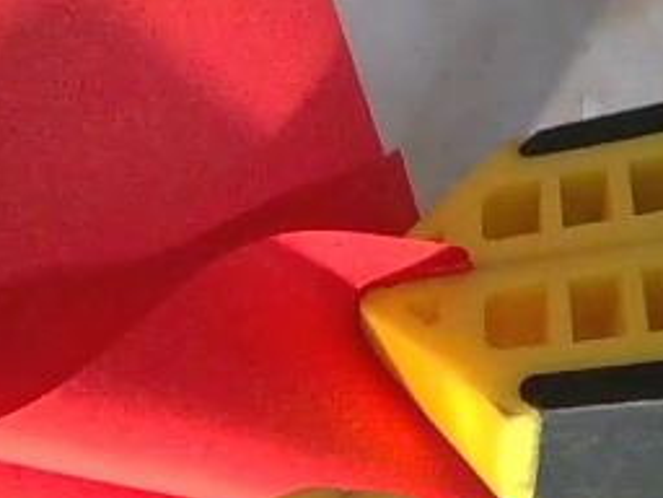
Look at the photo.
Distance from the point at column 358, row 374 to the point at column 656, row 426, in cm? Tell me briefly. About 4.7 cm.
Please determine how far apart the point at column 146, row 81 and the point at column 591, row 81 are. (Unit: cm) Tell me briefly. 11.5 cm or so.
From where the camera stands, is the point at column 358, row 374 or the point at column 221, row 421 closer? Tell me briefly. the point at column 221, row 421
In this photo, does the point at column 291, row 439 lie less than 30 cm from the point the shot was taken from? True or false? true
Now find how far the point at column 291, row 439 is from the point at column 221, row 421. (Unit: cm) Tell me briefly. Close to 1.4 cm.
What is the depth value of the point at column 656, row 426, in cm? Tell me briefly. Roughly 13.6 cm from the viewpoint.
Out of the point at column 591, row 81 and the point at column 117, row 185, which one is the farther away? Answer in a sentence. I think the point at column 591, row 81.
